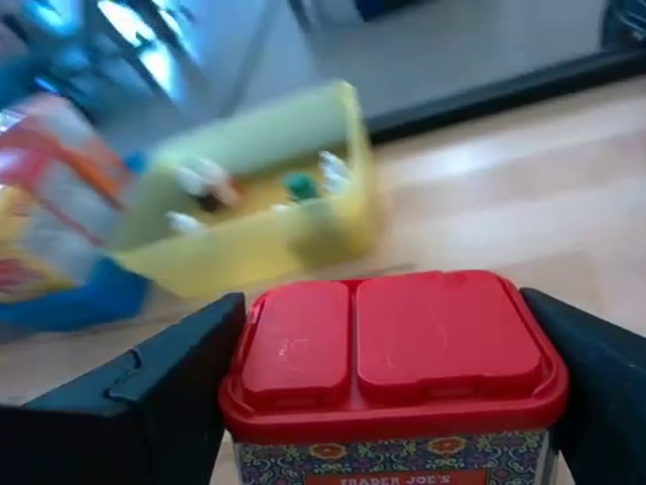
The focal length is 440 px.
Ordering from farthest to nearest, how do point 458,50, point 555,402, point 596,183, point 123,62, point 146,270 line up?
point 123,62 > point 458,50 > point 146,270 > point 596,183 > point 555,402

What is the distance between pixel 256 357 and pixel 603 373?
61 millimetres

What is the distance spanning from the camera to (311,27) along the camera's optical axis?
280.5 centimetres

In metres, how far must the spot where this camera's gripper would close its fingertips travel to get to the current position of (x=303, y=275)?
0.207

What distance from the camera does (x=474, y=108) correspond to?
33.7 cm

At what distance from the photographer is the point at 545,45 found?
1705 millimetres

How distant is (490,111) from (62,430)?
1.157 ft

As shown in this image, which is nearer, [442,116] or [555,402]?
[555,402]

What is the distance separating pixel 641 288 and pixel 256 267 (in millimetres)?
232

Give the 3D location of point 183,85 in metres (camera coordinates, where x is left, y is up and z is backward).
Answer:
(0.939, 1.064, -3.011)

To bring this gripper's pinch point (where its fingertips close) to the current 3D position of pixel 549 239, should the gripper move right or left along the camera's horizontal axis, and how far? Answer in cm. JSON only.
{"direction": "right", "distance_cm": 11.7}

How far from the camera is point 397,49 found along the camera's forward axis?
2190 millimetres

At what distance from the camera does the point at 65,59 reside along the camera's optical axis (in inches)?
119.75

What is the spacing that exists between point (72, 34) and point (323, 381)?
3557mm

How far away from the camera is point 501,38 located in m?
1.874

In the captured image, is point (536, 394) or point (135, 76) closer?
point (536, 394)

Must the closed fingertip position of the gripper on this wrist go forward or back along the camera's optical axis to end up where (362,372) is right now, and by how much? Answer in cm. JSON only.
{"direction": "back", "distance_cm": 3.4}

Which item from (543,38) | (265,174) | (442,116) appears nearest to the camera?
(442,116)

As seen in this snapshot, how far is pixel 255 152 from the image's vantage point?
38.3 centimetres

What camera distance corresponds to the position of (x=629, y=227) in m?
0.234

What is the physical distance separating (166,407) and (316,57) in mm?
2660

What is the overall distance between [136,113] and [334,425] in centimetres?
330.9

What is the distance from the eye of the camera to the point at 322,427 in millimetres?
72

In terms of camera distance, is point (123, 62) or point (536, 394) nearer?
point (536, 394)

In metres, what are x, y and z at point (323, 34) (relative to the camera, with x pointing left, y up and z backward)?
(-0.007, 1.268, -2.656)

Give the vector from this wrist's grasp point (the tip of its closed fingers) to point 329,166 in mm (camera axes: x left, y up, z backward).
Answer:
(13, 71, -195)

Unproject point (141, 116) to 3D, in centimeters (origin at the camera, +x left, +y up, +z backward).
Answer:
(118.8, 83.0, -294.2)
